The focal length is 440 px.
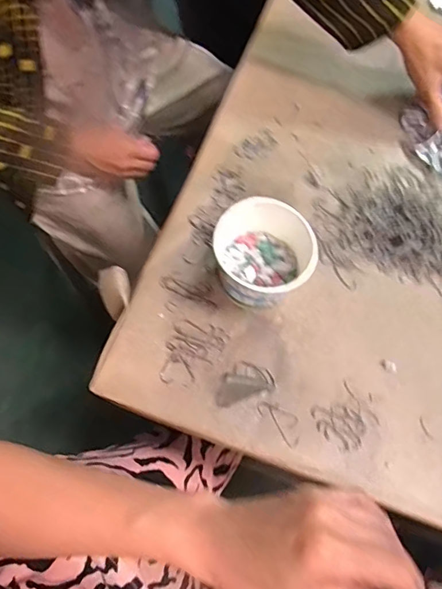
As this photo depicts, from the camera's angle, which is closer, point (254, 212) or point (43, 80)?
point (254, 212)

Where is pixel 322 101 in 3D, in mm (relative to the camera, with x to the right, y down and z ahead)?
(131, -248, 568)

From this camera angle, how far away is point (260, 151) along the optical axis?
537mm

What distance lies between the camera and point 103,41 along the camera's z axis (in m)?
0.60

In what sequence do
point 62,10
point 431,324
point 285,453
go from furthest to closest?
point 62,10 → point 431,324 → point 285,453

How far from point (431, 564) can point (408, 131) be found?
957 mm

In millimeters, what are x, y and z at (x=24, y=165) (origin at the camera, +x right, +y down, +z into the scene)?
(-261, -172, 589)

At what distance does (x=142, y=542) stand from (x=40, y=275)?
109.7 cm

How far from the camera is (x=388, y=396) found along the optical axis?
1.432ft

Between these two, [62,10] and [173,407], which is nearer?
[173,407]

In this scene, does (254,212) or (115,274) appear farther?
(115,274)

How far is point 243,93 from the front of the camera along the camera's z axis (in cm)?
56.1

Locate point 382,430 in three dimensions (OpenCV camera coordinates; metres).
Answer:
(0.153, 0.130, 0.422)

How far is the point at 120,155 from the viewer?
595 mm

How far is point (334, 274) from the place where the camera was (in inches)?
18.93

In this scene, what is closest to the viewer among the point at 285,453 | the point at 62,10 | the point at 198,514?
the point at 198,514

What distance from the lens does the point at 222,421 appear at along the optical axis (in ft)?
1.39

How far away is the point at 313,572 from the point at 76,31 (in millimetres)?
630

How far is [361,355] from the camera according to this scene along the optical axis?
45.0 centimetres

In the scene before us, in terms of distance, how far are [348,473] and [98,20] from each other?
2.010ft

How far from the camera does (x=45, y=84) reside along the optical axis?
56.5 centimetres

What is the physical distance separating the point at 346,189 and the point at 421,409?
25.5 centimetres

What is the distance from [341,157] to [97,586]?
1.661 ft
